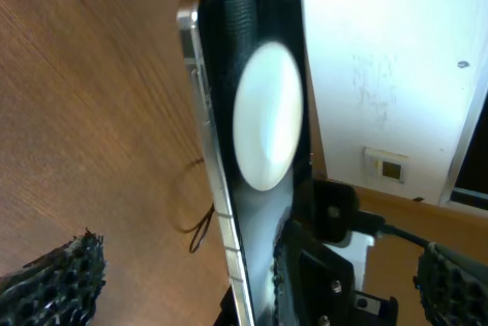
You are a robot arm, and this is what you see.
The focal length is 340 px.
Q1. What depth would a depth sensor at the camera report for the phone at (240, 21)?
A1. 10.6 cm

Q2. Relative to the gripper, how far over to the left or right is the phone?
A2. left 0.8 cm

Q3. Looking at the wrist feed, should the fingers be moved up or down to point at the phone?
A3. up

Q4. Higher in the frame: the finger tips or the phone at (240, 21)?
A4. the phone at (240, 21)

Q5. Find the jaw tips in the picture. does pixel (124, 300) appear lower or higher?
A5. lower

